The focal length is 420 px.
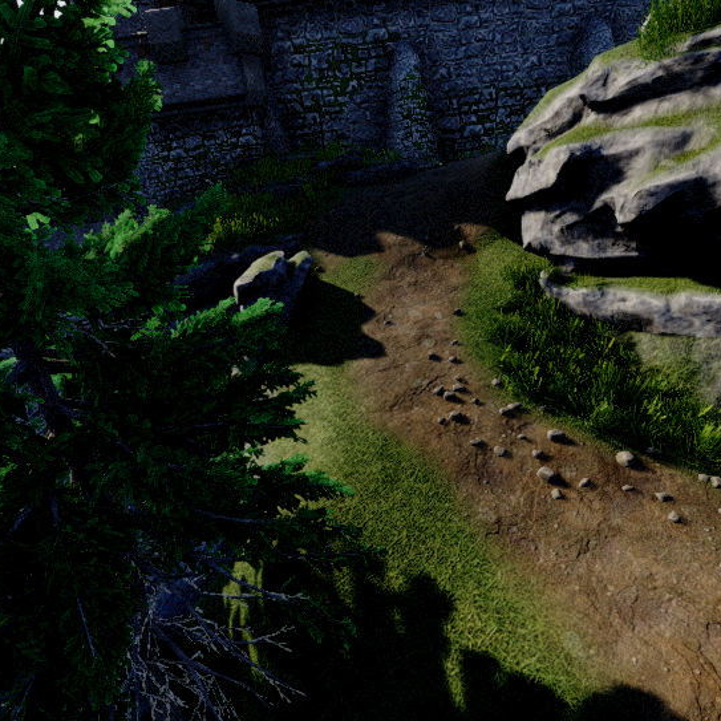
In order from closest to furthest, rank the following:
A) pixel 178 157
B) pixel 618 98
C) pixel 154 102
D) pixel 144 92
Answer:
pixel 144 92, pixel 154 102, pixel 618 98, pixel 178 157

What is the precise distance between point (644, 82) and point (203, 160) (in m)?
19.9

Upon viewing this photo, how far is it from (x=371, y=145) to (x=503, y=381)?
19.8 meters

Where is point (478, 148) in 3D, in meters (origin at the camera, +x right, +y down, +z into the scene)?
(6.93, -12.28, 24.60)

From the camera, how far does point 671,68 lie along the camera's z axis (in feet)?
26.5

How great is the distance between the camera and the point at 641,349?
938cm

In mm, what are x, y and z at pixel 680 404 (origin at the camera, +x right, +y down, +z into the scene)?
(6688, 921, 8445)

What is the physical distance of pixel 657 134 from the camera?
322 inches

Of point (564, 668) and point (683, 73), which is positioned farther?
point (683, 73)

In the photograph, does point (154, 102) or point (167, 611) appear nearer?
point (154, 102)

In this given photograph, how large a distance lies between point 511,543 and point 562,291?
7.09 meters

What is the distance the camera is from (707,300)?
8.27 meters

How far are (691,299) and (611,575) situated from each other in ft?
20.0

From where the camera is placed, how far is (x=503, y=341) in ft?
35.7

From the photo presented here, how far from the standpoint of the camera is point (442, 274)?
1408cm

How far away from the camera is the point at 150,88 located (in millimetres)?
4225

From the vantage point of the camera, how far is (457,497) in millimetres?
7405

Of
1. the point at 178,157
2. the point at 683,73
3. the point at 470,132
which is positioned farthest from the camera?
the point at 470,132

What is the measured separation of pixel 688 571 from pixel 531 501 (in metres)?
2.29

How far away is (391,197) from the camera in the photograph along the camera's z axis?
1774 centimetres

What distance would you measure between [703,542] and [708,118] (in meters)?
7.65

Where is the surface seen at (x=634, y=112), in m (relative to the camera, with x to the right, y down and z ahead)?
(5.87, -5.29, 8.89)

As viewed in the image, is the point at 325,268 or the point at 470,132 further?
the point at 470,132
